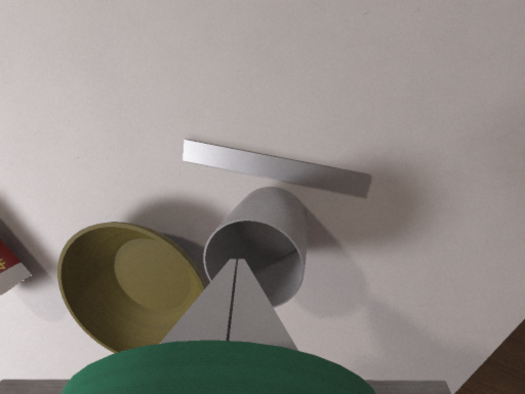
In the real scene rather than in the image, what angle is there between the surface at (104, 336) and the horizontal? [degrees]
66°

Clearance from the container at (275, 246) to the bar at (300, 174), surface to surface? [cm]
0.7 cm

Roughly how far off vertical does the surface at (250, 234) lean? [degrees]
90°

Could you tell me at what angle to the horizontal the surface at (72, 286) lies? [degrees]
63°

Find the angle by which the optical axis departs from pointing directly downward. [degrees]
23°

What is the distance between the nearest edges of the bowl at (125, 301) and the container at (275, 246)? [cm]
2.7 cm

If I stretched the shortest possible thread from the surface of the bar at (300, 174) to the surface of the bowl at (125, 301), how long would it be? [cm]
5.5 cm

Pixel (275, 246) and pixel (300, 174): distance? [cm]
5.7 cm

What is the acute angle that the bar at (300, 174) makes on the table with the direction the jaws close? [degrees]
8°

